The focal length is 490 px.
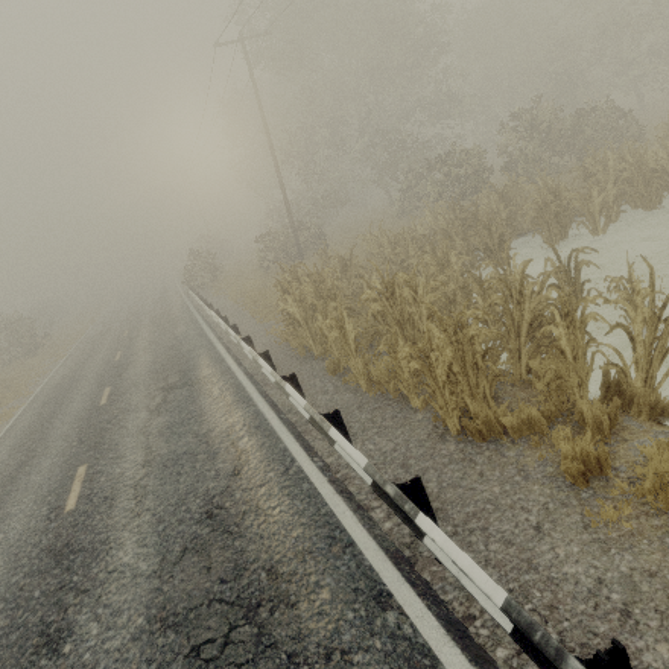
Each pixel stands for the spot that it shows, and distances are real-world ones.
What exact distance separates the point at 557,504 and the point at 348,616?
2.27 m

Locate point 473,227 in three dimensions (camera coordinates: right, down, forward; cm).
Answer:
(406, -326, 1470)

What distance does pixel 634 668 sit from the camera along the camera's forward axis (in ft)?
12.1

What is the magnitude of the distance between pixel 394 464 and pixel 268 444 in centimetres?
225

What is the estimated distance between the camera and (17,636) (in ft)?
18.2

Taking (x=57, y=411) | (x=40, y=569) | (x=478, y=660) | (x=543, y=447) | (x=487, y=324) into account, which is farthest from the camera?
(x=57, y=411)

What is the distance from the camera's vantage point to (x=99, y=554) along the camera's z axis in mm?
6510

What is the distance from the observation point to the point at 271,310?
1769 centimetres

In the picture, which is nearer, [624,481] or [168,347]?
[624,481]

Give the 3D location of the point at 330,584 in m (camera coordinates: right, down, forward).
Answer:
(-0.07, 2.32, 4.89)

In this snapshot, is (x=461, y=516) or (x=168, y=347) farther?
(x=168, y=347)

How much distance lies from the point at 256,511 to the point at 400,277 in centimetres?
427

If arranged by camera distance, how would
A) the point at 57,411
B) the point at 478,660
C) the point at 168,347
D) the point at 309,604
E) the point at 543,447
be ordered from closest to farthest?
1. the point at 478,660
2. the point at 309,604
3. the point at 543,447
4. the point at 57,411
5. the point at 168,347

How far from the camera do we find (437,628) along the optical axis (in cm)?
419

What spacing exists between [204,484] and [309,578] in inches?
113

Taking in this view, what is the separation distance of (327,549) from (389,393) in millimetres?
3329

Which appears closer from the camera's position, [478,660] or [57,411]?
[478,660]

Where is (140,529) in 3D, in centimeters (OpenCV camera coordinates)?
(-268, 263, 673)

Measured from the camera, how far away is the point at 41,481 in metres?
9.64

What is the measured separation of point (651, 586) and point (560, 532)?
2.59 ft

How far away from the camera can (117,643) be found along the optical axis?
4.96m

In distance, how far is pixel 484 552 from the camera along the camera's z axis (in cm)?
491

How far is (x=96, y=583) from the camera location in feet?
19.6
